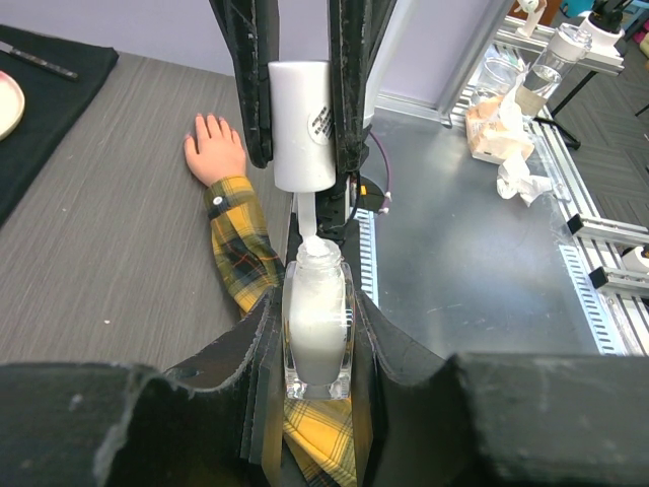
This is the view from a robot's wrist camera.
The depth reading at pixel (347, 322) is 11 cm.
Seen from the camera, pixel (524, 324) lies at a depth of 57 cm.
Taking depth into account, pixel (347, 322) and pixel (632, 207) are 290 cm apart.
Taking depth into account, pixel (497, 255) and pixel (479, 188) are 15 cm apart.
